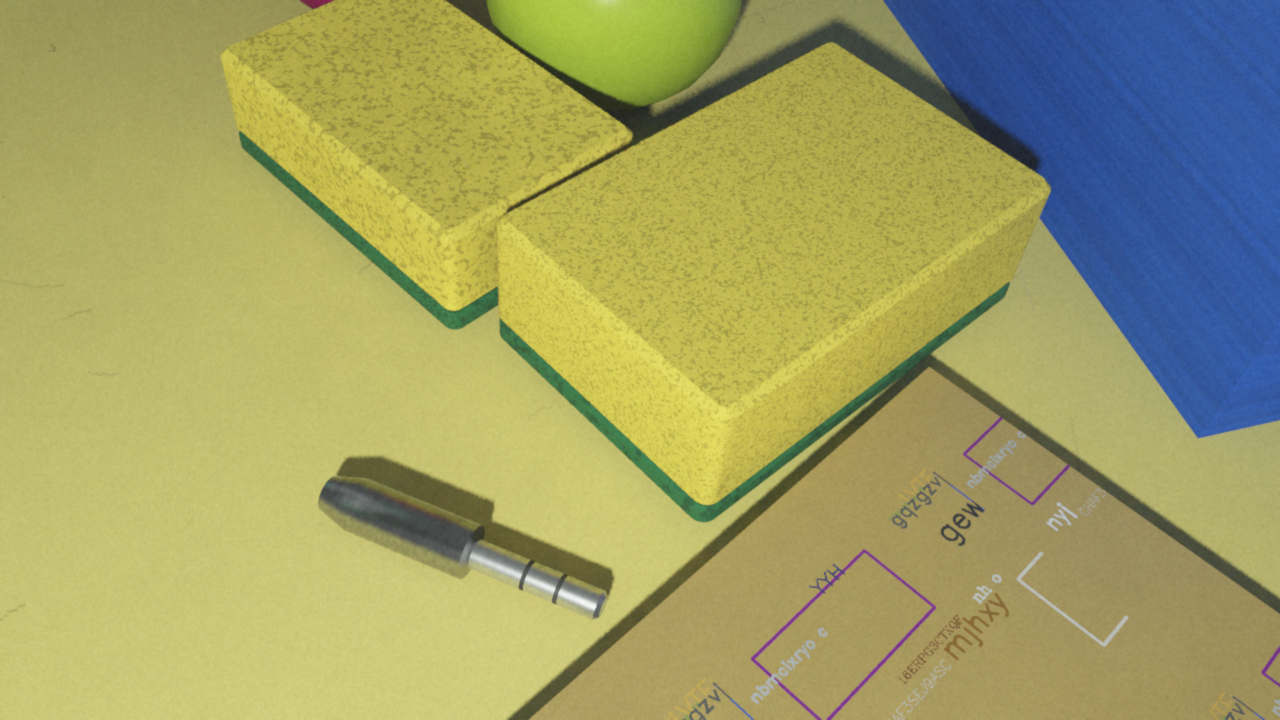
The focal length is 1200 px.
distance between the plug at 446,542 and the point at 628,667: 45 millimeters
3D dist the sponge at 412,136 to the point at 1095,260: 180 millimeters
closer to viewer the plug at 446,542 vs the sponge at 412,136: The plug
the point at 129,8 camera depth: 373 millimeters
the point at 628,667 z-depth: 232 millimeters
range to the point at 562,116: 302 millimeters
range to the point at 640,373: 250 millimeters
